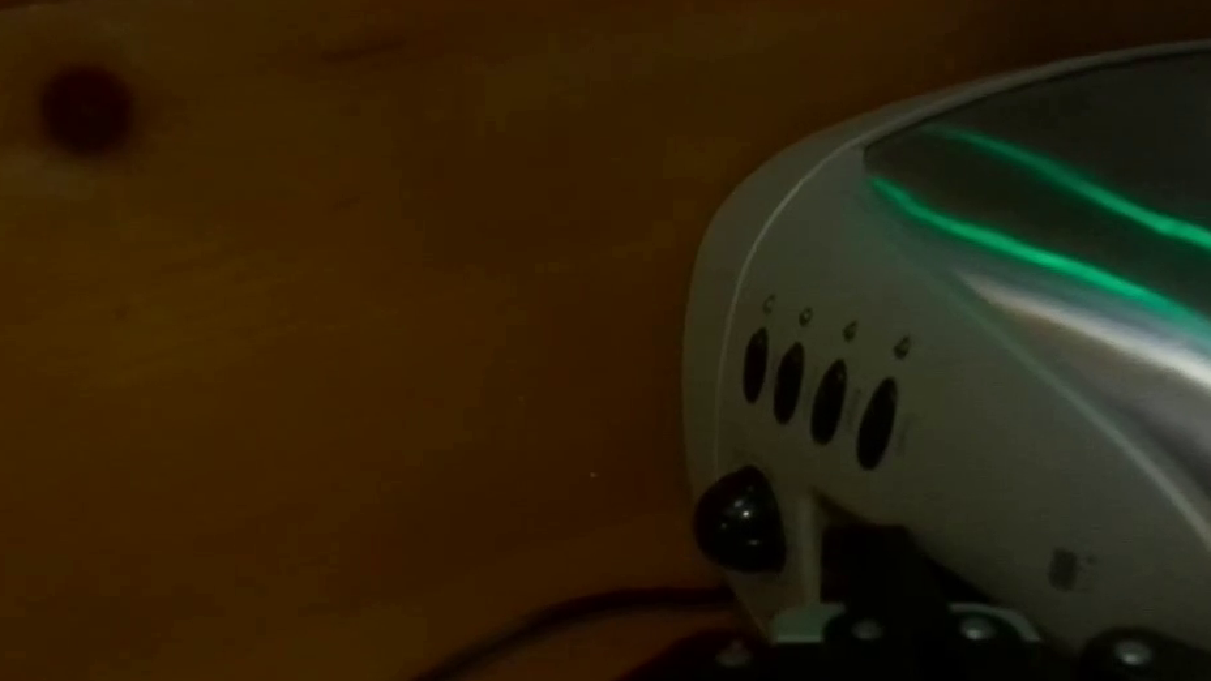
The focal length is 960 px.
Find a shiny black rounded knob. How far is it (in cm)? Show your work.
Pixel: (737, 514)
Opposite edges: (729, 473), (745, 570)
Apparent span = √((745 − 729)² + (570 − 473)²) = 98 px
Real span ≈ 2.2 cm
Distance from the camera = focal length × real span / apparent span = 960 × 2.2 / 98 = 21.6 cm
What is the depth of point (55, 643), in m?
0.235
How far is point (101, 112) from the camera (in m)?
0.198
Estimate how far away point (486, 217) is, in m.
0.234
